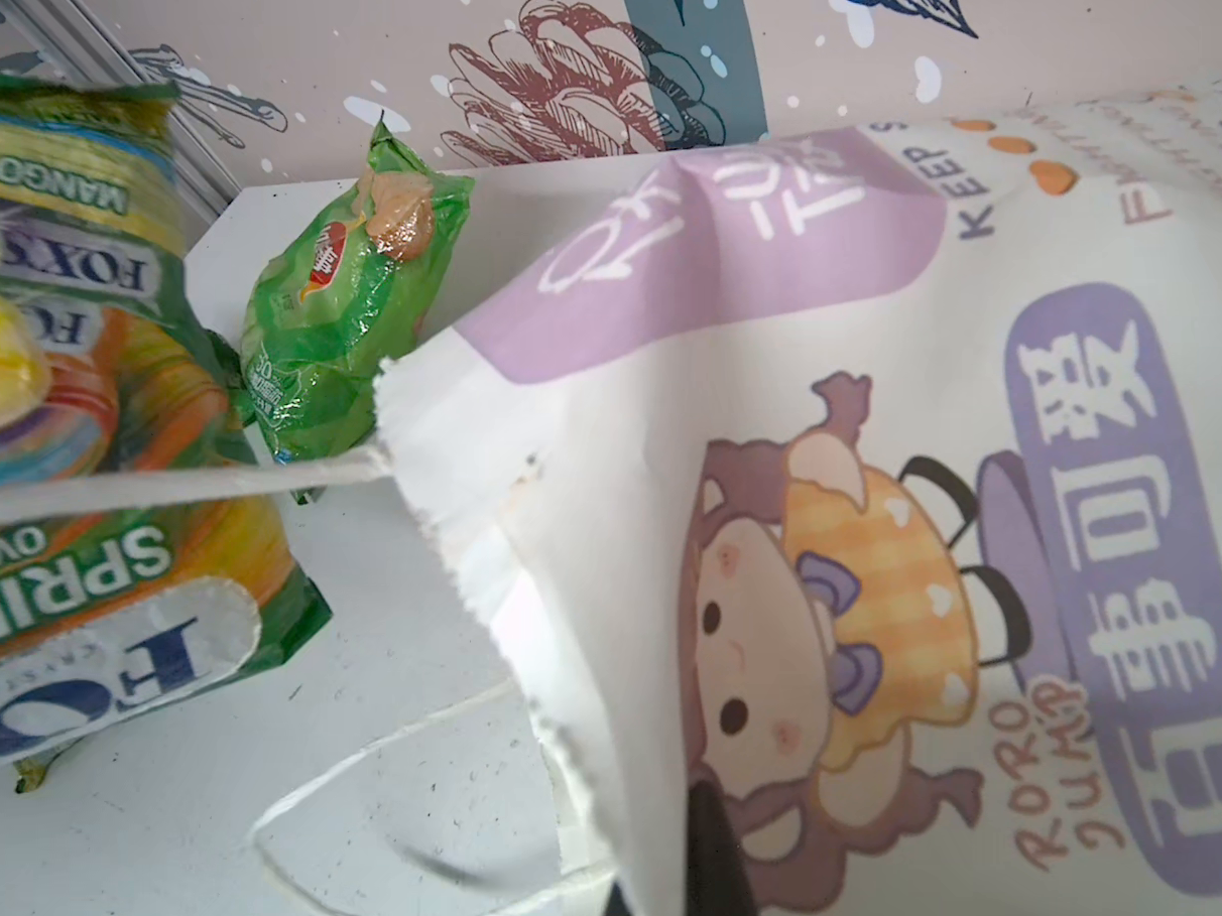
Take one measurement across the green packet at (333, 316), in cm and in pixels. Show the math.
Real size ~ 19.5 cm
Opposite edges: (269, 445), (415, 154)
Apparent size = sqrt((415 - 269)**2 + (445 - 154)**2) = 326 px
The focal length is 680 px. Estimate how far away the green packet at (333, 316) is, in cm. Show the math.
Depth = focal length * real size / apparent size = 680 * 19.5 / 326 = 40.7 cm
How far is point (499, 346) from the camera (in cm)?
10.0
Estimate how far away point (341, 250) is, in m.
0.416
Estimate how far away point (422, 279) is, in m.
0.410
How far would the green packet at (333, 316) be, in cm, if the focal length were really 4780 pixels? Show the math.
Depth = focal length * real size / apparent size = 4780 * 19.5 / 326 = 285.9 cm
